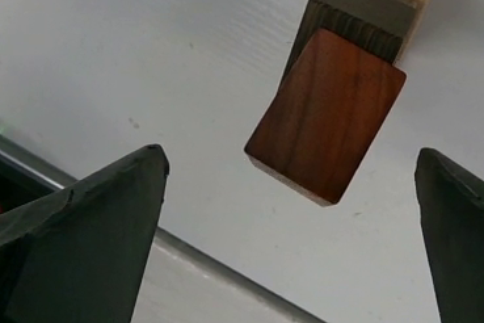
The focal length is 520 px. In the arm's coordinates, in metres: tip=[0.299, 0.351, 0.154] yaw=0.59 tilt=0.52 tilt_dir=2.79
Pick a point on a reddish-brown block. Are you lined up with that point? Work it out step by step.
Reddish-brown block: at (318, 129)
Going straight down, the gripper lands at: (288, 158)
Gap right in the picture ≈ 0.009 m
Gap up in the picture ≈ 0.011 m
Picture right, in the arm's axes = (cos(yaw), sin(yaw)) = (cos(0.59), sin(0.59)) = (0.831, 0.556)
Picture up, in the arm's axes = (-sin(yaw), cos(yaw)) = (-0.556, 0.831)
Move = gap right × picture right + gap up × picture up = 0.009 × (0.831, 0.556) + 0.011 × (-0.556, 0.831) = (0.001, 0.014) m
Goal = tip + move = (0.299, 0.351) + (0.001, 0.014) = (0.300, 0.365) m
Distance to move = √(0.001² + 0.014²) = 0.014 m
Lined up (within 0.02 m)? 0.014 < 0.02, so yes
